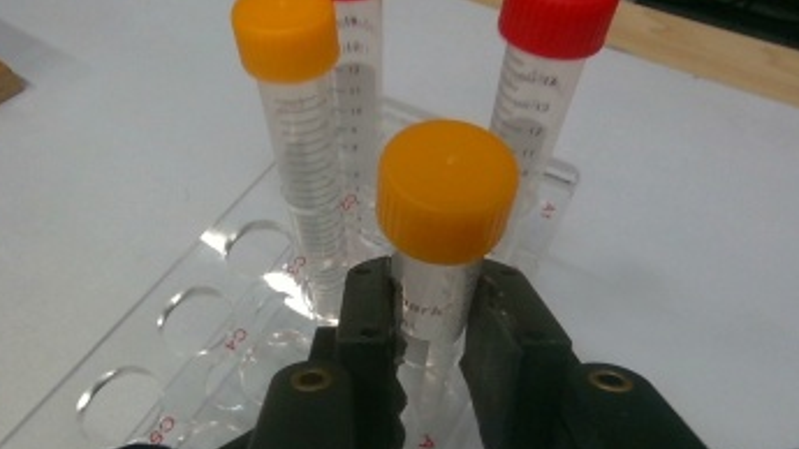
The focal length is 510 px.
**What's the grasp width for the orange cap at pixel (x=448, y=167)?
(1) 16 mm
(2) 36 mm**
1

